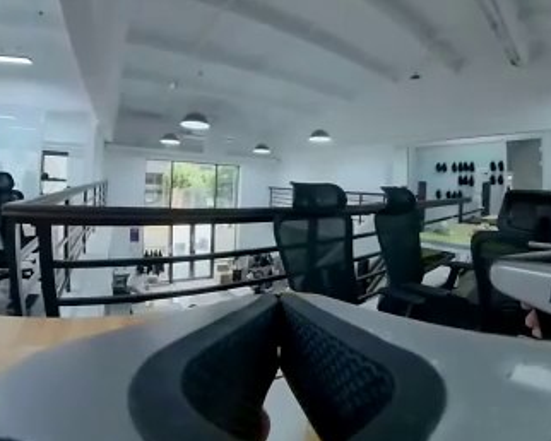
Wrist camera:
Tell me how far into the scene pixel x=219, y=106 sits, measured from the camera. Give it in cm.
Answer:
605.9 centimetres
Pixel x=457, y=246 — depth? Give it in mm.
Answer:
1795 millimetres
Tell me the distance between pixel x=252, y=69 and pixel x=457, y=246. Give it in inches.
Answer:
186.1 inches
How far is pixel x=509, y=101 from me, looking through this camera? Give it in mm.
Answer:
3411 millimetres
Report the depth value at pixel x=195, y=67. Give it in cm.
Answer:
449.9 centimetres
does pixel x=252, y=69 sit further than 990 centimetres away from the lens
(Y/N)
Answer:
N
